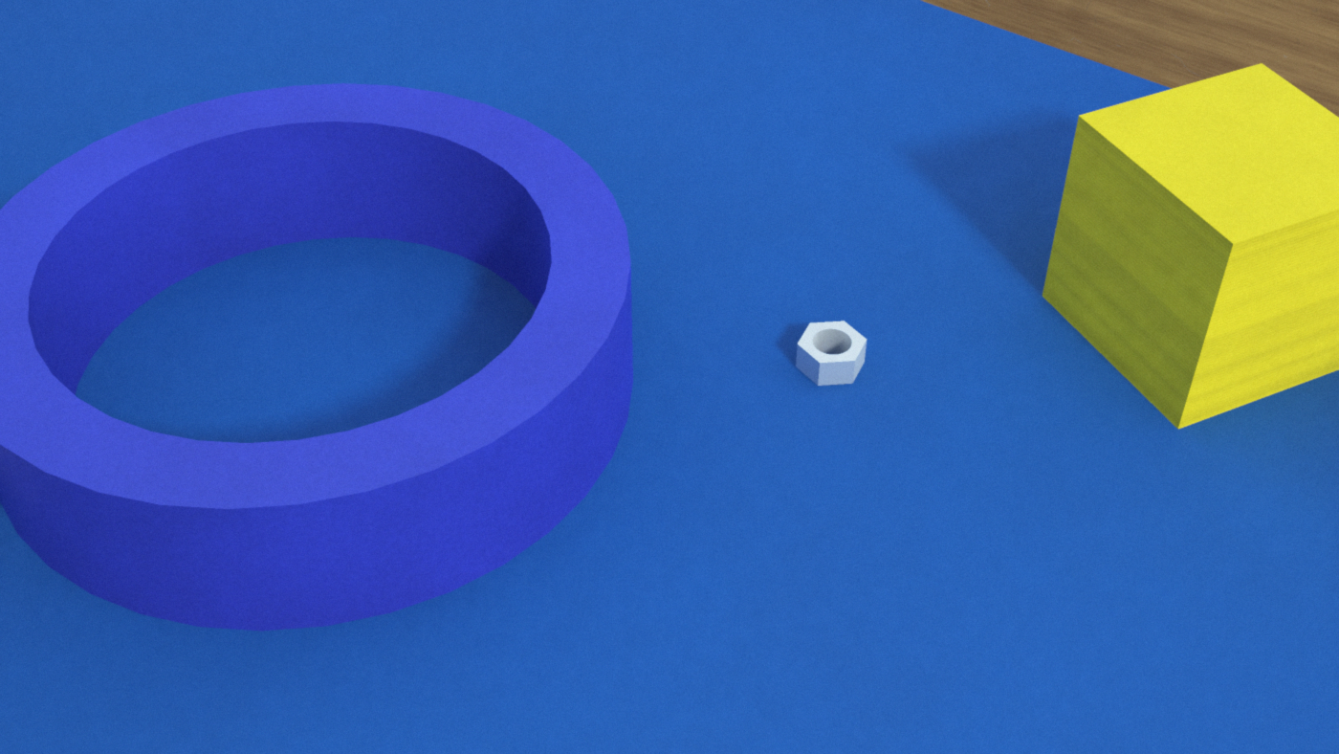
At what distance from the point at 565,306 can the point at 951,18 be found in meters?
0.147

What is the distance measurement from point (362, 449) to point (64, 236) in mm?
71

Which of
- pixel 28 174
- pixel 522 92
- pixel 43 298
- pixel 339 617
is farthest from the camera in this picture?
pixel 522 92

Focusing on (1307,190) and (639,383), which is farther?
(639,383)

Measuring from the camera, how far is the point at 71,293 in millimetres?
249

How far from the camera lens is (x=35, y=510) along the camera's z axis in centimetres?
21.5

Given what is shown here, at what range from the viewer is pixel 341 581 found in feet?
0.695

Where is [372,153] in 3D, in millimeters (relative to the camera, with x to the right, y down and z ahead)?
(-50, -38, 269)

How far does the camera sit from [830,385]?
253 millimetres

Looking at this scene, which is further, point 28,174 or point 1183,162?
point 28,174

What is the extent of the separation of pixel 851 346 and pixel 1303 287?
0.067 metres

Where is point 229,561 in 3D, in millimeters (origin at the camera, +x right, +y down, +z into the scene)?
(-57, 24, 207)

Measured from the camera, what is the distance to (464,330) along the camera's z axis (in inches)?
10.34

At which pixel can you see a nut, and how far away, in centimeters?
[830,343], 25.7 centimeters

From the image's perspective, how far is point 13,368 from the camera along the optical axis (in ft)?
0.720

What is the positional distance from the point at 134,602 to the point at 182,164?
79mm

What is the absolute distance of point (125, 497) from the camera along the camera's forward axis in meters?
0.202

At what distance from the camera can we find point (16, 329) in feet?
0.740
